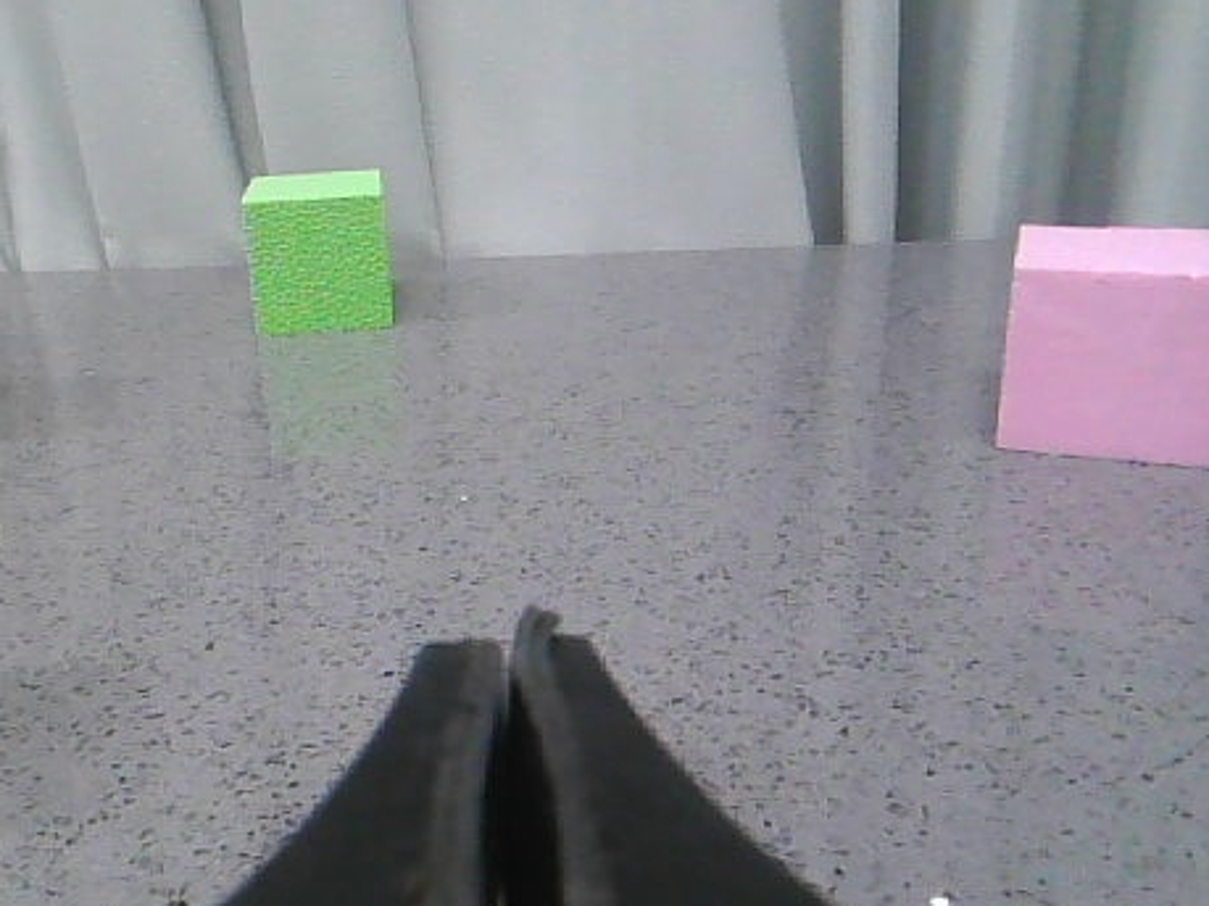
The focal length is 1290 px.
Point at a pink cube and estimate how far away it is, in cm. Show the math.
Position in the image: (1123, 312)
Edges: (1112, 456), (1135, 231)
Size in pixels = √((1135 - 1112)² + (456 - 231)²) = 226 px
Physical size ≈ 7.4 cm
Distance = focal length × physical size / size in pixels = 1290 × 7.4 / 226 = 42.2 cm
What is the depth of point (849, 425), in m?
0.44
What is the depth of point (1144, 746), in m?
0.27
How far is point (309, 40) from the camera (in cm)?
64.9
